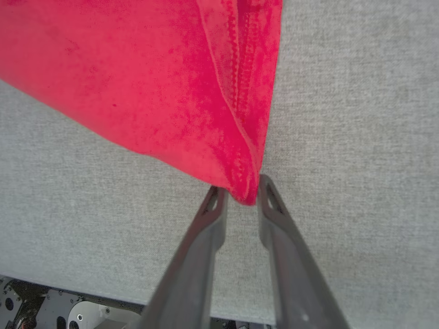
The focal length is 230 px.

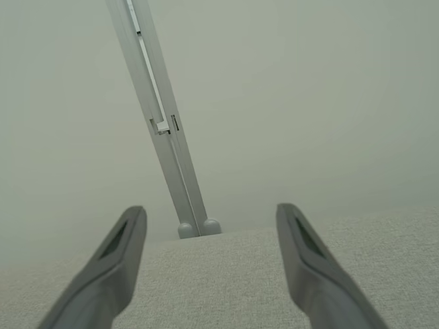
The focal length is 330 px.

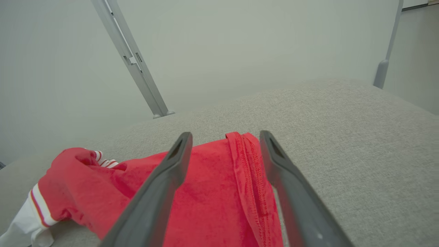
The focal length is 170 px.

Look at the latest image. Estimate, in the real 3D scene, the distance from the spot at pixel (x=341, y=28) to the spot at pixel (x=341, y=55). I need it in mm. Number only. 100
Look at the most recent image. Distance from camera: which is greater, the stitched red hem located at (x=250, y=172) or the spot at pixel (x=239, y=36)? spot at pixel (x=239, y=36)
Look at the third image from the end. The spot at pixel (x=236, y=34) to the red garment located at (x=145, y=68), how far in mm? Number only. 53
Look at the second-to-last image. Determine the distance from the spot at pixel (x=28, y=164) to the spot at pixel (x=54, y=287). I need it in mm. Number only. 482
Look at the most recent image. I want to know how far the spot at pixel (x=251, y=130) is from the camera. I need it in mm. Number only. 291
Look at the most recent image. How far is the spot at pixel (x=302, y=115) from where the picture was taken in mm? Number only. 296
